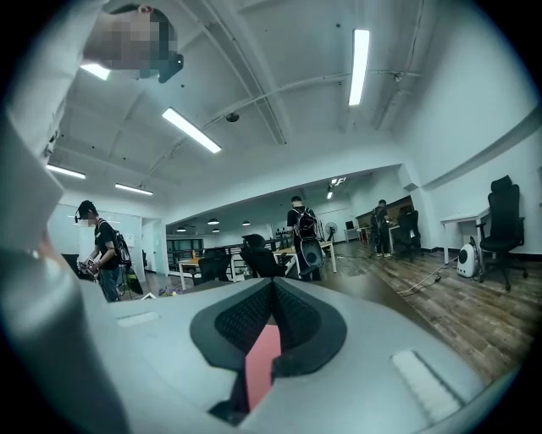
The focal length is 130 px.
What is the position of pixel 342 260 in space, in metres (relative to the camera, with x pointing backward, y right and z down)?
(-3.362, 2.040, 1.329)

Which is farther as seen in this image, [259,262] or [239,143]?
[239,143]

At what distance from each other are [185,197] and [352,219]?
6077 mm

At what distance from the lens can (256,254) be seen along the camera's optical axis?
1.207m

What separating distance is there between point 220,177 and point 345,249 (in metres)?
5.022

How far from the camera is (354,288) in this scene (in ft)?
1.521

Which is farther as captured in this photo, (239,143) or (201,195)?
(201,195)

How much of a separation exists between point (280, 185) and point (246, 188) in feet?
3.005

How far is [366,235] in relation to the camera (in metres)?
4.280

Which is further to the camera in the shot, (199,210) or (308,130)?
(199,210)

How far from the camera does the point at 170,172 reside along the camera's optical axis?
339.0 cm

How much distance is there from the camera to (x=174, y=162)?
9.901 feet

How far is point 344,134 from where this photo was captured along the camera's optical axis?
249.5cm

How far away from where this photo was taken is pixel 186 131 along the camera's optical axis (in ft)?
5.077

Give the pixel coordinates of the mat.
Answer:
(261, 365)

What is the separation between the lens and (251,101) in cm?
143.4

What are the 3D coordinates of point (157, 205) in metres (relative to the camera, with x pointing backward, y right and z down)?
(-4.504, -5.032, -0.423)

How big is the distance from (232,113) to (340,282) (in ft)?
7.470
